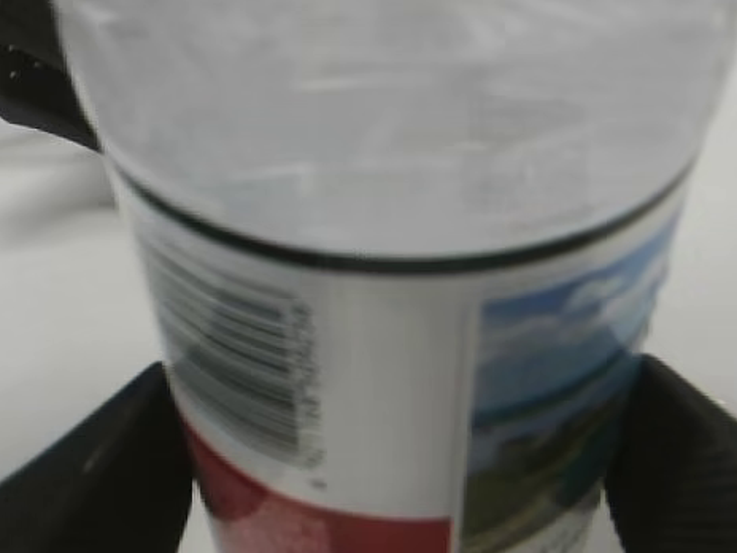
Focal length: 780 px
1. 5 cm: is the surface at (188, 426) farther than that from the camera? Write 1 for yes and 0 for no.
1
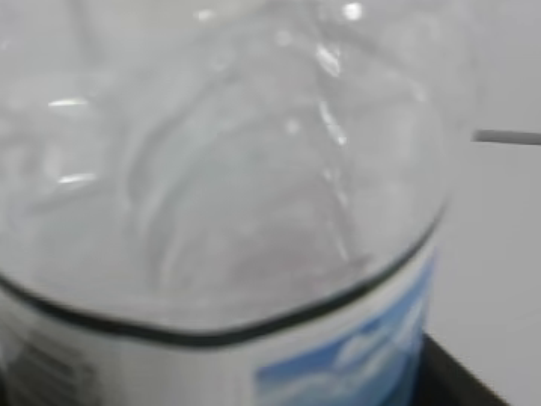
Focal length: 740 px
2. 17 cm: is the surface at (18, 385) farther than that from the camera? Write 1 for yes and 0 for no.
0
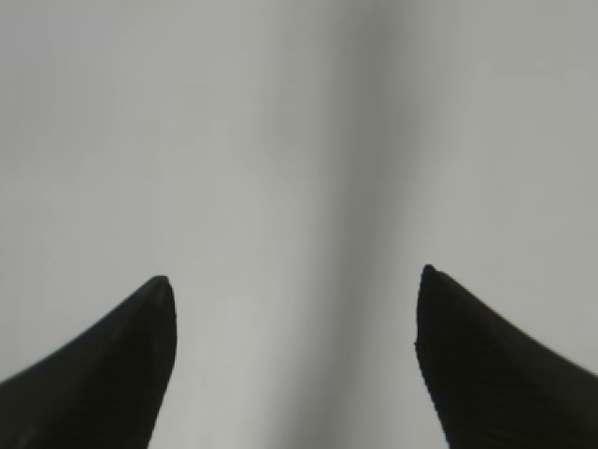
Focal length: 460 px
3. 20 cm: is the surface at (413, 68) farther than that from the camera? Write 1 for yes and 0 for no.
1
